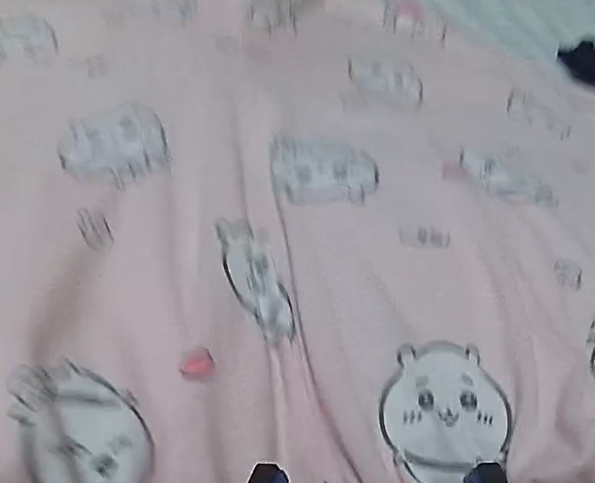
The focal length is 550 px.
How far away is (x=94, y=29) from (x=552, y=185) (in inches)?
9.19

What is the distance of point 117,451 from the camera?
114 millimetres

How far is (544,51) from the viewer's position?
43.1 cm

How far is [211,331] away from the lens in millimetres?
143

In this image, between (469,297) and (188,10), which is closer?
(469,297)

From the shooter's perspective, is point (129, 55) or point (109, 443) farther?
point (129, 55)

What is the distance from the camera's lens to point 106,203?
0.166 meters

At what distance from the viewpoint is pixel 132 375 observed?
128mm

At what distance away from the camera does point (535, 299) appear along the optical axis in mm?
176

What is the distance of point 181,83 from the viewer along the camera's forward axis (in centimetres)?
22.4

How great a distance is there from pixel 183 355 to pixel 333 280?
0.052 metres

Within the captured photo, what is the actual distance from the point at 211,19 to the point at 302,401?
0.228 m

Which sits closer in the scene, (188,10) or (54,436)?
(54,436)

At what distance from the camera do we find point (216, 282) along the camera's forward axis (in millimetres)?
154

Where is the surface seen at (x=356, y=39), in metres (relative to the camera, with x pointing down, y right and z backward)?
(-0.120, 0.031, -0.308)

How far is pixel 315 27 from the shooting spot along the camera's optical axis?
0.307m

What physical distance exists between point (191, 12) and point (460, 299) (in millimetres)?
220

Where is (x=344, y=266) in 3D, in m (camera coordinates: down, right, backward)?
(0.008, 0.014, -0.169)

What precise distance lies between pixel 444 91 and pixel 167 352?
0.718 ft

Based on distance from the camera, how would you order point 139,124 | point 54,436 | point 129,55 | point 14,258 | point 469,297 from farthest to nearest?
point 129,55 → point 139,124 → point 469,297 → point 14,258 → point 54,436

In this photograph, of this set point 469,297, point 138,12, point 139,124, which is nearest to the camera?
point 469,297

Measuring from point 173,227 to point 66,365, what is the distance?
0.056 meters

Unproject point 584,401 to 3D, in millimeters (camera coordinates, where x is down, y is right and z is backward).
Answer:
(47, 88, -147)
